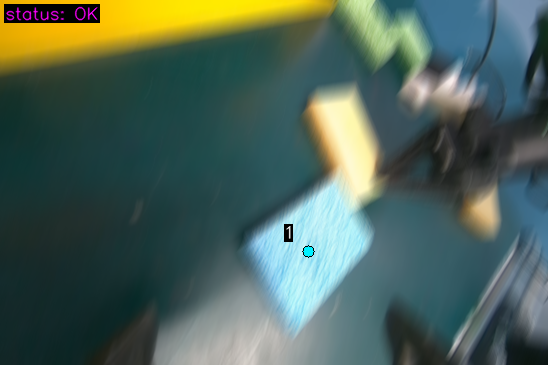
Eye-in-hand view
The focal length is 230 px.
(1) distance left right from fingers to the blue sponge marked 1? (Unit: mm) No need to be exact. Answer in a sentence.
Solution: Compared with the fingertips, the blue sponge marked 1 sits off to the side by 36 millimetres to the right.
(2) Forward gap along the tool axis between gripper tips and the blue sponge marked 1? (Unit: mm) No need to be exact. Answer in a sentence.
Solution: The remaining forward travel before the fingers are even with the blue sponge marked 1 is 88 millimetres.
